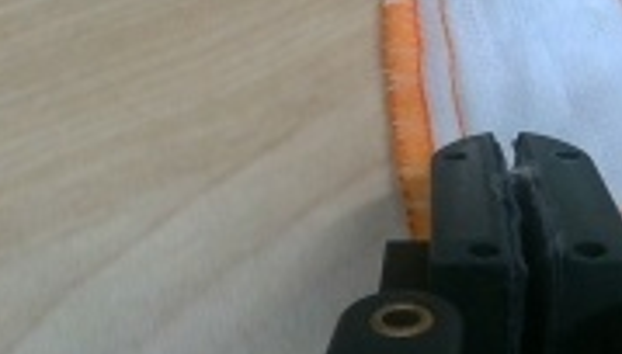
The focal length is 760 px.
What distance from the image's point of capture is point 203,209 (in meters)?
0.122

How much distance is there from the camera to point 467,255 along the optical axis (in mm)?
75

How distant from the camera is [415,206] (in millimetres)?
114

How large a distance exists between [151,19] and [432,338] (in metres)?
0.095

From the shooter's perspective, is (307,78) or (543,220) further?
(307,78)

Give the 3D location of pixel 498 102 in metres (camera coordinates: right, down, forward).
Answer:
(0.028, -0.011, 0.109)

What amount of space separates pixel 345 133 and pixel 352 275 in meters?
0.025

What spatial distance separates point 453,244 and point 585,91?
0.044 m

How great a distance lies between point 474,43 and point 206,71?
47 millimetres

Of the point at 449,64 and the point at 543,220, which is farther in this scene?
the point at 449,64

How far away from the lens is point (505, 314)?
0.074 m

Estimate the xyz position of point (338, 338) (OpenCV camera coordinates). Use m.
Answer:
(0.003, 0.015, 0.069)

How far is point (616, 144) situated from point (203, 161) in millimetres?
65

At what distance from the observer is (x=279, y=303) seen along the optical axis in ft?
0.369

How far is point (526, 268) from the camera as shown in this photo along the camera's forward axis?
0.266 ft

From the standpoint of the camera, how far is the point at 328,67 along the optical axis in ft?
0.431

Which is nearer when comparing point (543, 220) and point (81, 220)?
point (543, 220)

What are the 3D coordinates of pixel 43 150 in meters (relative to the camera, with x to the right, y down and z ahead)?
(-0.043, -0.004, 0.132)

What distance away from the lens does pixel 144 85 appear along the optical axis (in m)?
0.135

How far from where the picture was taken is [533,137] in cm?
9.7

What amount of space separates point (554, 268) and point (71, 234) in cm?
7.9
